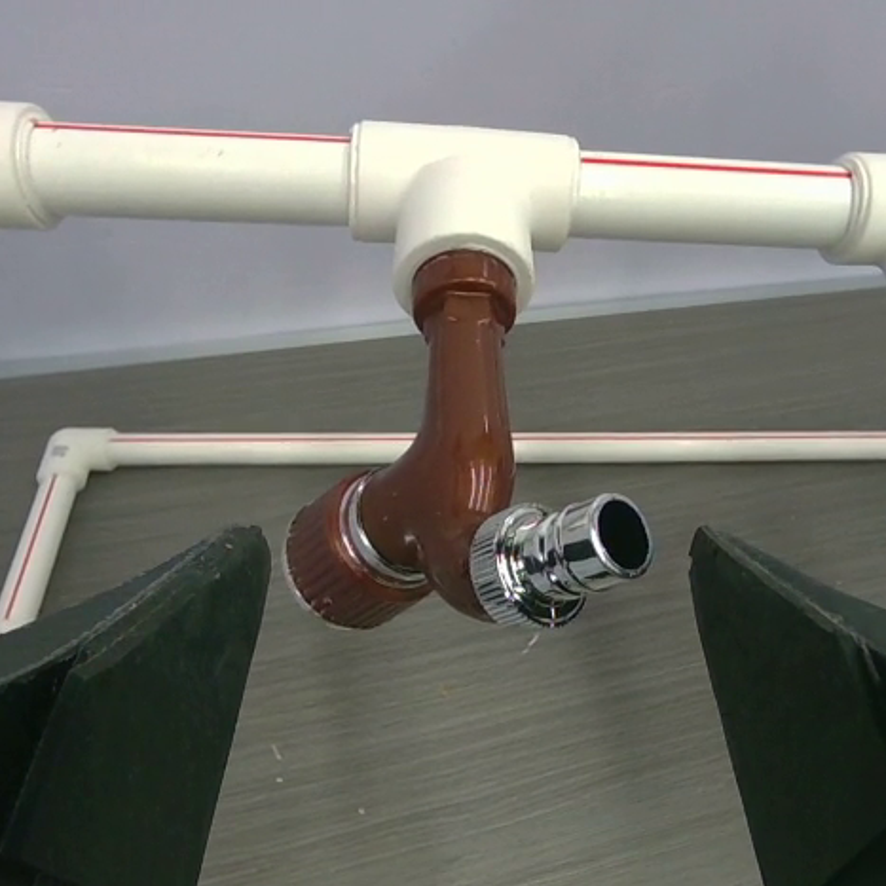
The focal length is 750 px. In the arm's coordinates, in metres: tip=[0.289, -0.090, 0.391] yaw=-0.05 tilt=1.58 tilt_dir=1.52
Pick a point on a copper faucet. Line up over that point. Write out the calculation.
Copper faucet: pixel (406, 532)
Going straight down, the gripper lands at: (478, 543)
Error right in the image ~ -0.015 m
Error up in the image ~ 0.009 m
Image right, in the arm's axes = (cos(yaw), sin(yaw)) = (cos(-0.05), sin(-0.05)) = (0.999, -0.050)
Image up, in the arm's axes = (-sin(yaw), cos(yaw)) = (0.050, 0.999)
Move = error right * image right + error up * image up = -0.015 * (0.999, -0.050) + 0.009 * (0.050, 0.999) = (-0.015, 0.010) m
Target = tip + move = (0.289, -0.090) + (-0.015, 0.010) = (0.274, -0.080) m
Distance to move = sqrt((-0.015)**2 + 0.010**2) = 0.018 m
Lined up to begin with (within 0.02 m)? 0.018 < 0.02, so yes
